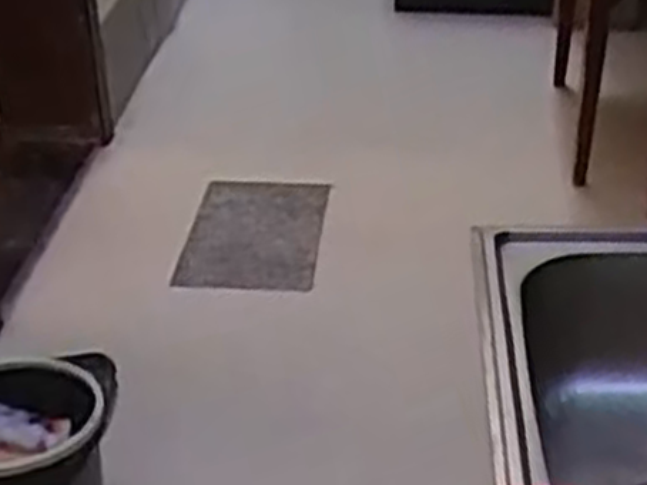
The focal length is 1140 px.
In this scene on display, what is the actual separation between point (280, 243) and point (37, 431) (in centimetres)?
103.4

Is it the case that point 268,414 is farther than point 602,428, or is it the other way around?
point 268,414

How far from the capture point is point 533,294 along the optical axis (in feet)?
3.707

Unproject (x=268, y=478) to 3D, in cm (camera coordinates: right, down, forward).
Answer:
(-8.4, 36.1, 174.3)

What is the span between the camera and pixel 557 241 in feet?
3.808

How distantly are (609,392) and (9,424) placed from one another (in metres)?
0.874

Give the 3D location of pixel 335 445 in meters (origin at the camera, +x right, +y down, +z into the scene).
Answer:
(0.018, 0.309, 1.729)

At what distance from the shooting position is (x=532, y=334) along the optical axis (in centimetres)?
114.0

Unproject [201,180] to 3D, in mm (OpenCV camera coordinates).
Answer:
(-247, -125, 2394)

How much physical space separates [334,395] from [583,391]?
62.6 cm

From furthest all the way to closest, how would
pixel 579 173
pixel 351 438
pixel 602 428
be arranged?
pixel 579 173 → pixel 351 438 → pixel 602 428

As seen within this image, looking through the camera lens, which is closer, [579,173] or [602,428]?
[602,428]

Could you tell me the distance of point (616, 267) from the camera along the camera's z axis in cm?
115.1

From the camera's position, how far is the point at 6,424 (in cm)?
162.6

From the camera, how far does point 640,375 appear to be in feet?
3.848

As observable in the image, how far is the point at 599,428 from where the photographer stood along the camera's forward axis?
1.134 metres

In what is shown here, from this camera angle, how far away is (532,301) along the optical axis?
1135 millimetres

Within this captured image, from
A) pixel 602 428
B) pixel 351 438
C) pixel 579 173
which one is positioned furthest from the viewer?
pixel 579 173

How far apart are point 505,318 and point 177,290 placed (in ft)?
4.210

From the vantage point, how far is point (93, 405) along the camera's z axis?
5.291 feet

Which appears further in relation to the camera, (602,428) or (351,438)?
(351,438)

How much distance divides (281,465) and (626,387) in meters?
0.724

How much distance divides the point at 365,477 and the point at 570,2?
55.99 inches
